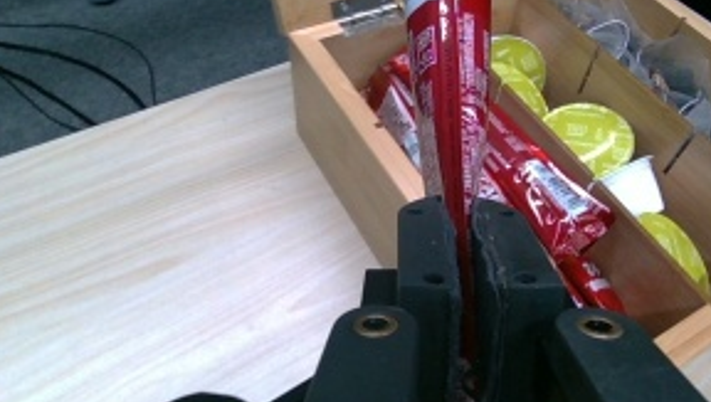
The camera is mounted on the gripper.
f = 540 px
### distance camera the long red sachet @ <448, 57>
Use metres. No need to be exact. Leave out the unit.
0.10

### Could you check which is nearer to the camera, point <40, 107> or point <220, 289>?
point <220, 289>

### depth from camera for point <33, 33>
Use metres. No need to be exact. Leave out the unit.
1.40

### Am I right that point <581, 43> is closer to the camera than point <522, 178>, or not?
no

